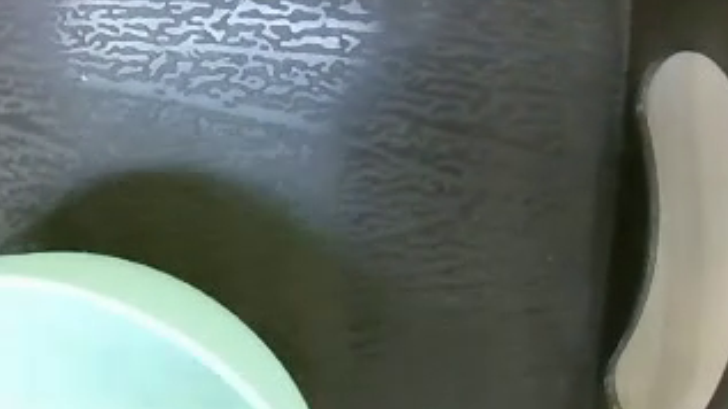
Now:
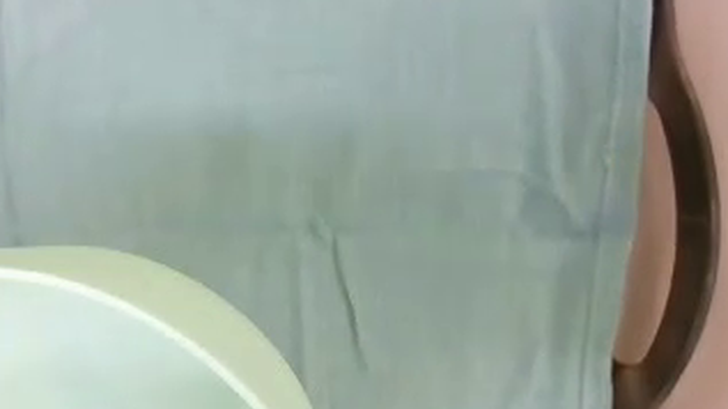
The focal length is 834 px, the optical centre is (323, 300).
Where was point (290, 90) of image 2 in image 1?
[175, 39]
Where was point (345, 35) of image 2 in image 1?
out of view
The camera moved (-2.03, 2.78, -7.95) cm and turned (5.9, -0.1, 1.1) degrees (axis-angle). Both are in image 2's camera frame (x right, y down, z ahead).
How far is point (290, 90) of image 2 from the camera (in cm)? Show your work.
In image 1: (175, 39)
Lens distortion: too large to triangulate
Depth by eye ≈ 24.5 cm
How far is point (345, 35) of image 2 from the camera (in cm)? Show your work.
In image 1: out of view, so can't triangulate
Depth by eye ≈ 23.7 cm
